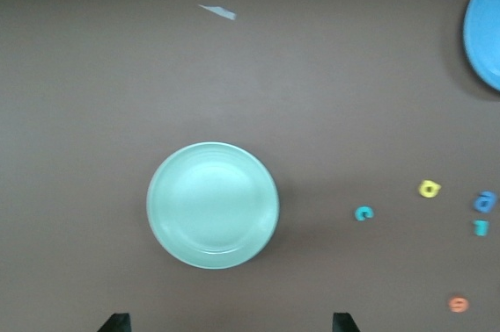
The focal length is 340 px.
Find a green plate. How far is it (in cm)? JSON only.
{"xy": [211, 200], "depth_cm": 53.6}
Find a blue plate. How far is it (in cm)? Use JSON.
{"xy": [499, 17], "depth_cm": 51.2}
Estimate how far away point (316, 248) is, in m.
0.56
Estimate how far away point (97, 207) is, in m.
0.54
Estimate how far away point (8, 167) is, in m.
0.52
